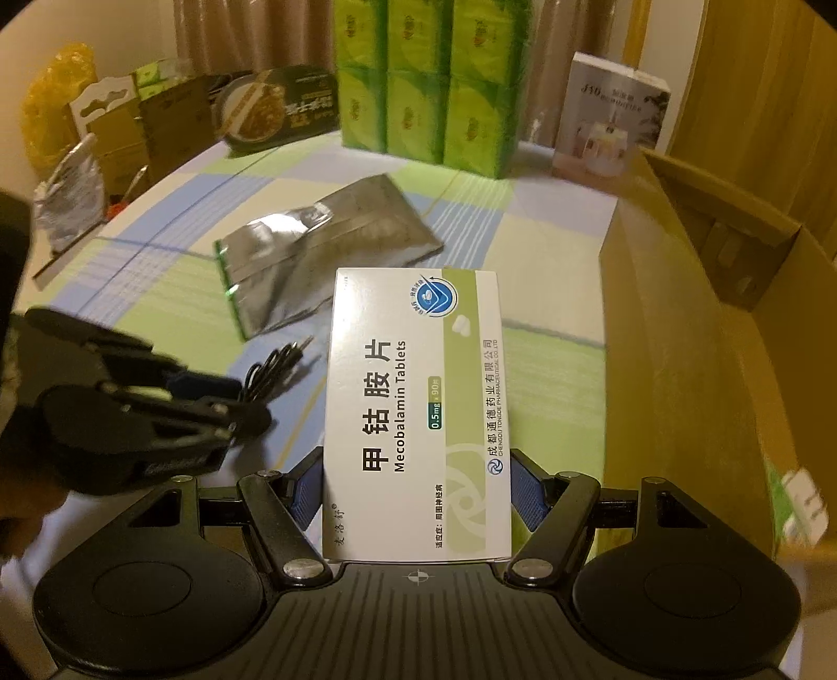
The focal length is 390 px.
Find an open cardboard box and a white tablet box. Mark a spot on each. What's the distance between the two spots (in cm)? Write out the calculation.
Open cardboard box: at (696, 325), depth ≈ 13.4 cm
White tablet box: at (416, 414), depth ≈ 13.2 cm
Difference in the image plane ≈ 12.2 cm
Depth difference = 13.4 - 13.2 = 0.2 cm
Total distance = √(difference in the image plane² + depth difference²) = √(12.2² + 0.2²) = 12.2 cm
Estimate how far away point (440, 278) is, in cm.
14.7
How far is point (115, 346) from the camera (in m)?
0.163
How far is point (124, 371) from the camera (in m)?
0.165
